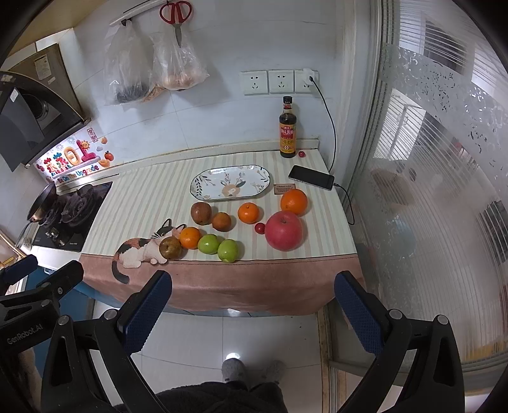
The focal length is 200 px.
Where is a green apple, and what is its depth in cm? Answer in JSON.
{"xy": [228, 248], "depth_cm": 47.7}
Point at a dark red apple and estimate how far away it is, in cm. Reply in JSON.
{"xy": [283, 228], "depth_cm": 47.7}
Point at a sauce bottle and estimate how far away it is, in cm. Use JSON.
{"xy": [288, 118], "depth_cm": 61.9}
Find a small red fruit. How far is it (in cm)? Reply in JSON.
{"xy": [260, 227], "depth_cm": 54.8}
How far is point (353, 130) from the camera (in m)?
0.552
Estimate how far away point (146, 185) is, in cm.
74.2
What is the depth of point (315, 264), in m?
0.481
